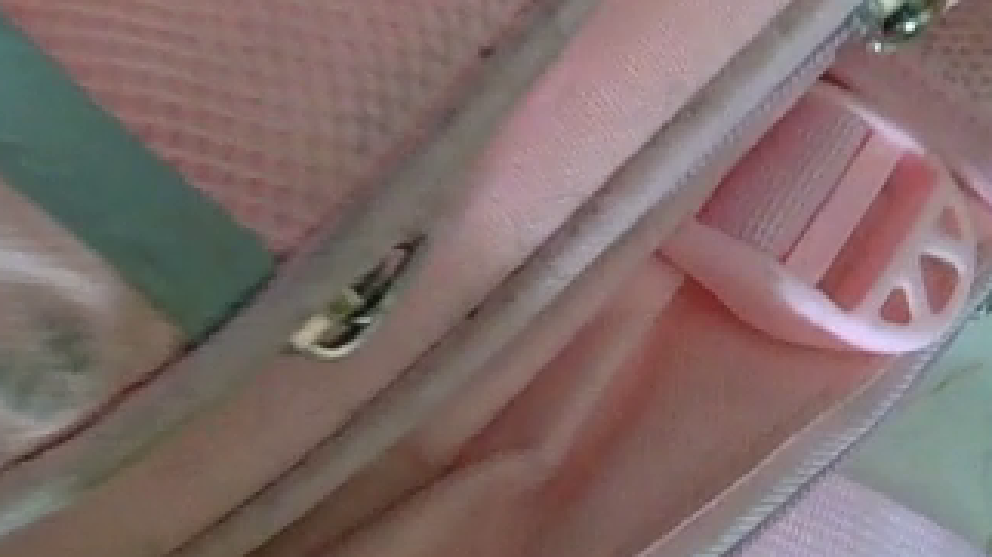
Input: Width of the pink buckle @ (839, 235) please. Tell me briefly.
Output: Edge to edge, the pink buckle @ (839, 235) spans 32 mm.
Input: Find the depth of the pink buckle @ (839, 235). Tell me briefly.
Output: From where the picture was taken, the pink buckle @ (839, 235) is about 147 mm away.
